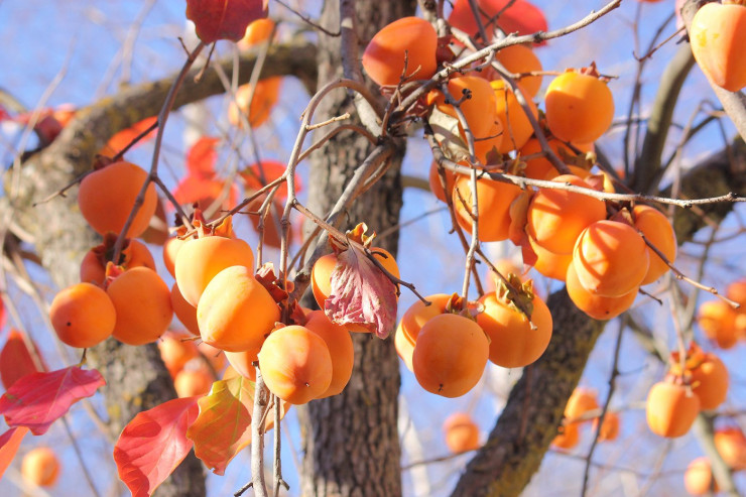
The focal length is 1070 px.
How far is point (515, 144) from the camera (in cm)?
97.5
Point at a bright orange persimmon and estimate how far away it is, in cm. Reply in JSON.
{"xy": [236, 311], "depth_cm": 73.5}
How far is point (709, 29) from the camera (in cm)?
84.4
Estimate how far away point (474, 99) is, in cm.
92.7
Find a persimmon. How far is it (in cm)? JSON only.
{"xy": [335, 350], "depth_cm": 77.5}
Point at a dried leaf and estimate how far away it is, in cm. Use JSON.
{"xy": [361, 293], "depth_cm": 75.4}
